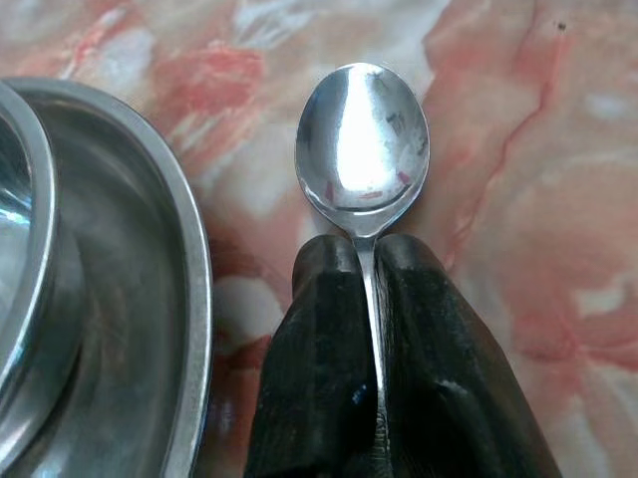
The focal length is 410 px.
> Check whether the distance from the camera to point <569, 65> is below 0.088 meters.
no
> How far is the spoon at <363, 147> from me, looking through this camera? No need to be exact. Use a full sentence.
Looking through the camera, the spoon at <363, 147> is about 0.10 meters away.
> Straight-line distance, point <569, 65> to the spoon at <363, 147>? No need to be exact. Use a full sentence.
The spoon at <363, 147> lies at a distance from point <569, 65> of about 0.08 meters.
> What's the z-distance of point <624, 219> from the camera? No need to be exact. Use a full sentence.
The z-distance from the camera to point <624, 219> is 0.10 meters.
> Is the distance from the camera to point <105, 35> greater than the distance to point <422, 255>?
yes
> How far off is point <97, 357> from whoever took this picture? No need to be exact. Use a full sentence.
From the lens, point <97, 357> is about 0.11 meters away.
